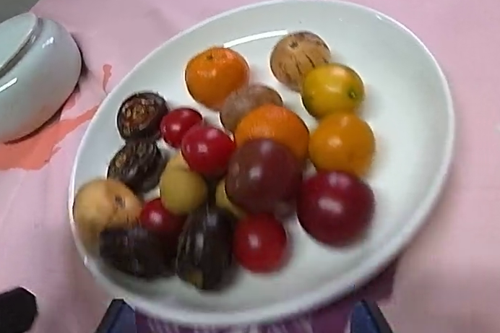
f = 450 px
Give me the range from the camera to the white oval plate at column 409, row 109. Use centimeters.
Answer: 26 cm.
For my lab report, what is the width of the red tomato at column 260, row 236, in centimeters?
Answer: 3 cm.
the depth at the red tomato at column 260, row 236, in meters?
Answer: 0.23 m.
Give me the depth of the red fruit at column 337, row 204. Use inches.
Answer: 8 in.
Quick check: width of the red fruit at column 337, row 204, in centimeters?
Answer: 4 cm.
